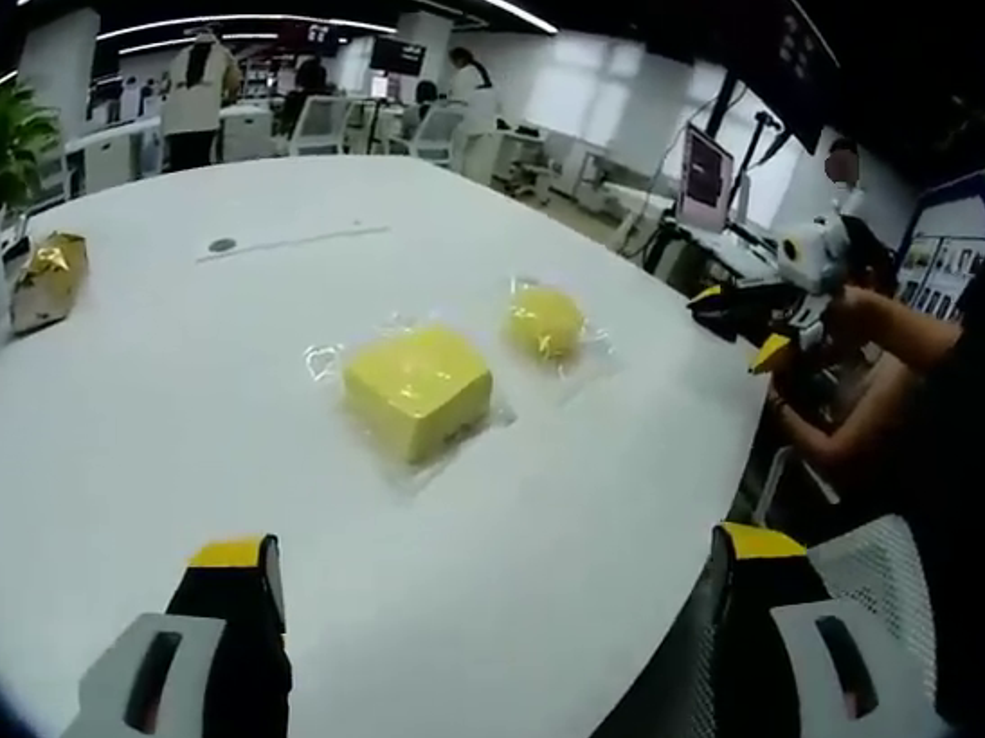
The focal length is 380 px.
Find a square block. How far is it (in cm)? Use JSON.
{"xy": [416, 389], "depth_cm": 24.2}
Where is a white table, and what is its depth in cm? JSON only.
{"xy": [184, 396], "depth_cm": 21.6}
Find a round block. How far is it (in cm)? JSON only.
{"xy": [544, 319], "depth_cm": 36.5}
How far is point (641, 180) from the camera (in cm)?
405.9
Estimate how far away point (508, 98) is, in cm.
477.0
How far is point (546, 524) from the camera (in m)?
0.23
